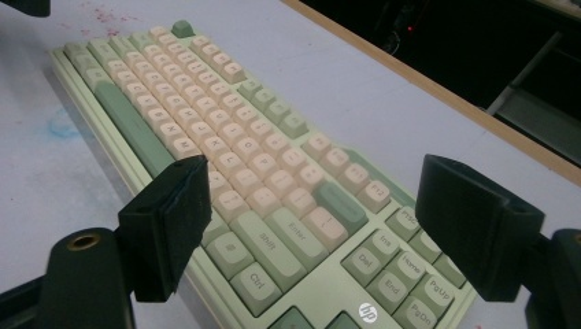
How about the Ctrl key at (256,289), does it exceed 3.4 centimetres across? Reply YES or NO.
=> NO.
